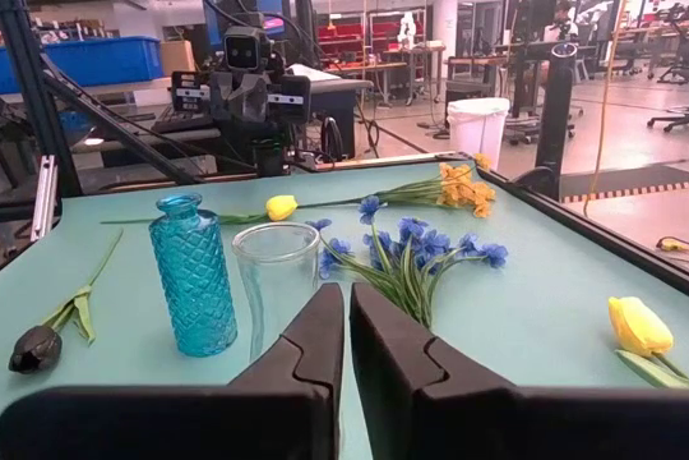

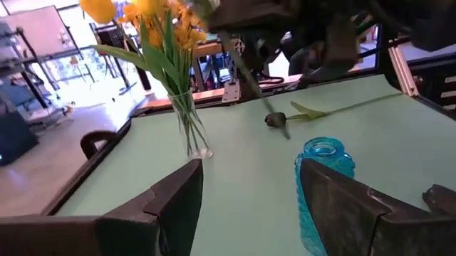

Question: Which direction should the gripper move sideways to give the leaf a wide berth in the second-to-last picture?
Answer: Left.

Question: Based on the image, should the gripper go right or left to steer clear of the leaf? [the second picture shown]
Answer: Right.

